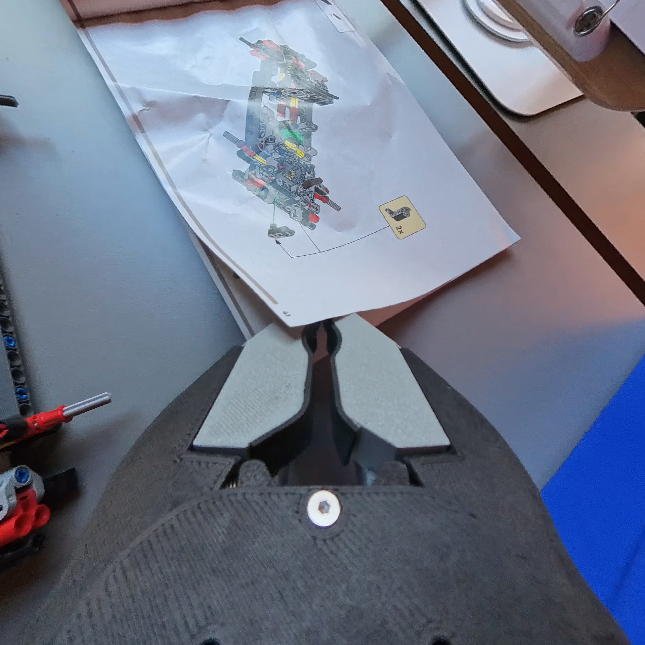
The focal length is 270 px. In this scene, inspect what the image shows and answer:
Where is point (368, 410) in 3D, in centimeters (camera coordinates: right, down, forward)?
(1.2, 2.4, 7.3)

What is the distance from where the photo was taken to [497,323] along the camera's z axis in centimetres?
17.8

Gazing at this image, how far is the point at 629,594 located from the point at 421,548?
11.4 centimetres

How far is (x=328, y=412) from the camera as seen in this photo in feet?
0.469

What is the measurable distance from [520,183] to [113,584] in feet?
0.982

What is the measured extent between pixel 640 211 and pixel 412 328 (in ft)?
0.842

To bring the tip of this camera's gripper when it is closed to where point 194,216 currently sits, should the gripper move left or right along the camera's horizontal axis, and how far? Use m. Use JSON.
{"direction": "left", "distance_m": 0.071}

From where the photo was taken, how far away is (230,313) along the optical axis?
14.7 cm

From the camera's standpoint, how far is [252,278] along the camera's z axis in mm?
134

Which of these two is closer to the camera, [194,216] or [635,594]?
[635,594]

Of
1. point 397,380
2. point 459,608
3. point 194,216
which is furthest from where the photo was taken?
point 194,216

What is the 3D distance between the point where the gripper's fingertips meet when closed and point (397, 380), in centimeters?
8.0

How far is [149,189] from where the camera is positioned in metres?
0.155

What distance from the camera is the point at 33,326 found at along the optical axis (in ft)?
0.414

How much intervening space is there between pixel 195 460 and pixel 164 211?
145mm

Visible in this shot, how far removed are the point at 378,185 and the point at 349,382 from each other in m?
0.152

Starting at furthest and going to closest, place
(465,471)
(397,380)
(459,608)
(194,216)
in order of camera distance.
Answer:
1. (194,216)
2. (397,380)
3. (465,471)
4. (459,608)

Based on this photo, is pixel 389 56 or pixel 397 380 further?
pixel 389 56

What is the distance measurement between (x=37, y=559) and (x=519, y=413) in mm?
242

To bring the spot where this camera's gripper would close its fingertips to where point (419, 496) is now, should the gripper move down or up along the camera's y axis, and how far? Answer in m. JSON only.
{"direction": "down", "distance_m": 0.047}

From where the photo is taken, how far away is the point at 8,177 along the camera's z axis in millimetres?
141

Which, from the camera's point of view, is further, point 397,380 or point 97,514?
point 397,380

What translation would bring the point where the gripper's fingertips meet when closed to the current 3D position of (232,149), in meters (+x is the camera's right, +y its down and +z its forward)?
(-0.055, -0.092, 0.013)

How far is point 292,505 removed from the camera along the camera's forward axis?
5.0 centimetres

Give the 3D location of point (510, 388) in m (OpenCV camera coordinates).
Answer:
(0.116, 0.041, 0.168)

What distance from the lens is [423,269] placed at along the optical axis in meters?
0.173

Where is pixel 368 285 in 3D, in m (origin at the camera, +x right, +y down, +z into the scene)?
(0.028, -0.022, 0.162)
